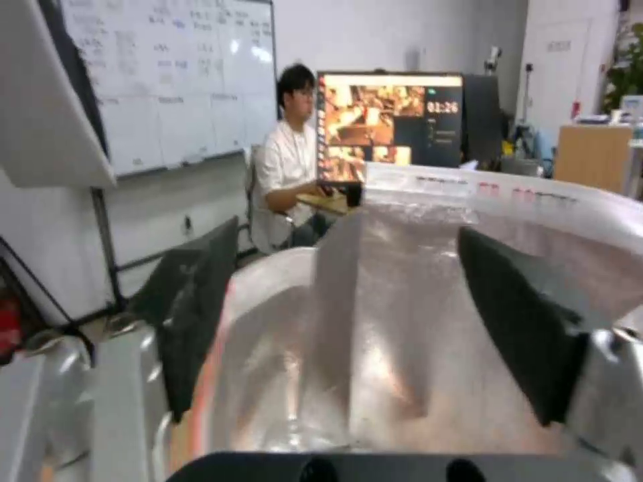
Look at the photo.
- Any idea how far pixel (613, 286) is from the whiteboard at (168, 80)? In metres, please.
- 2.878 metres or so.
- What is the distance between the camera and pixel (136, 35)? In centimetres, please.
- 233.6 centimetres, roughly.
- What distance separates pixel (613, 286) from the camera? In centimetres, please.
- 23.9 centimetres.
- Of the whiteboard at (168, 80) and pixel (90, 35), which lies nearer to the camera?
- Pixel (90, 35) sits closer.
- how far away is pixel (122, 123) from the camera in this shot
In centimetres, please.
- About 236.3 centimetres from the camera.
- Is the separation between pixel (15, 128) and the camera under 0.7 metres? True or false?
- False.
